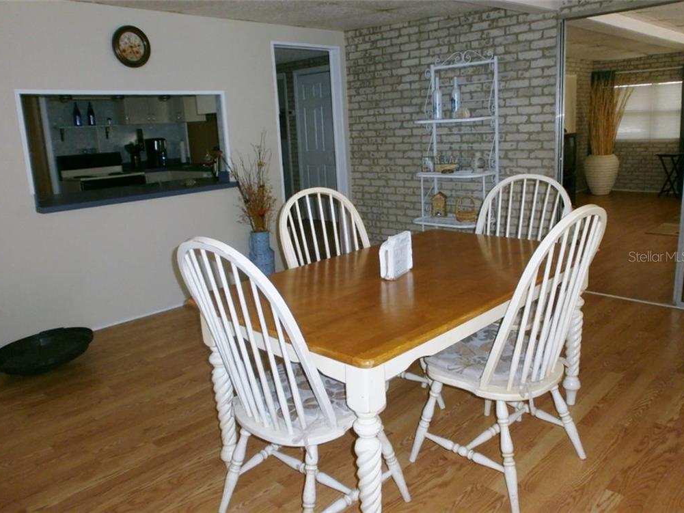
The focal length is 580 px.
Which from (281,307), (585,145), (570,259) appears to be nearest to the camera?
(281,307)

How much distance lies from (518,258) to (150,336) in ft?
8.07

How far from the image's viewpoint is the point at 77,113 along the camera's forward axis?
6.26 meters

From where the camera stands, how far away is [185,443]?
8.14 feet

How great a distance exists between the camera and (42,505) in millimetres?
2116

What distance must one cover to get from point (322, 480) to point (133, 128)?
5919 mm

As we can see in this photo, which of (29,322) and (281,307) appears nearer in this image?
(281,307)

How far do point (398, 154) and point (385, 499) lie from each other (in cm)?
362

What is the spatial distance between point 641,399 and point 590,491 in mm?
809

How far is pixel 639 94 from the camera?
5194 millimetres

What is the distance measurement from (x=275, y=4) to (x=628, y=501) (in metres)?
3.50

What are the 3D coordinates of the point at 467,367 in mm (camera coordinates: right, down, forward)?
(441, 391, 2031)

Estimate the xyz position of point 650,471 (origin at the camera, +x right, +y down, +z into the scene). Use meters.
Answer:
(1.14, 0.79, 2.13)

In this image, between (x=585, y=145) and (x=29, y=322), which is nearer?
(x=29, y=322)

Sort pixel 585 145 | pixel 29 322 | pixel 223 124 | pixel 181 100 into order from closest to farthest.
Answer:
pixel 29 322 < pixel 223 124 < pixel 585 145 < pixel 181 100

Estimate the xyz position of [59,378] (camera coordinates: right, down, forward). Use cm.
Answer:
(-155, 67, 318)

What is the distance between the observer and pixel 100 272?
3888 mm

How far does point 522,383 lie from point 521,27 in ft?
10.3

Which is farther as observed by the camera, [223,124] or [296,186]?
[296,186]

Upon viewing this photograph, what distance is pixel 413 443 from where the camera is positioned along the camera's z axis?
90.7 inches

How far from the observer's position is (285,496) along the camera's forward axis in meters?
2.10

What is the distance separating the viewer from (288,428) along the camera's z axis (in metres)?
1.68

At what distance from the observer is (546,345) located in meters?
1.92
